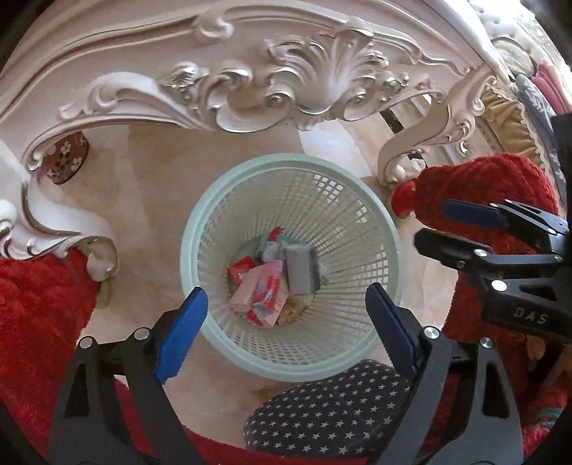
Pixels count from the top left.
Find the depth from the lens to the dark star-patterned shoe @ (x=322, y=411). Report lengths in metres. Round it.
0.20
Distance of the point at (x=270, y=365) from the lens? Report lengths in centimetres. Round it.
18
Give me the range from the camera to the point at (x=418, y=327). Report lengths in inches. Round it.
3
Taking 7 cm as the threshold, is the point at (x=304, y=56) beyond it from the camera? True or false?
true
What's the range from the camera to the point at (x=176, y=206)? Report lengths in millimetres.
423
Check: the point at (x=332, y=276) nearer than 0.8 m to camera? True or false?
true
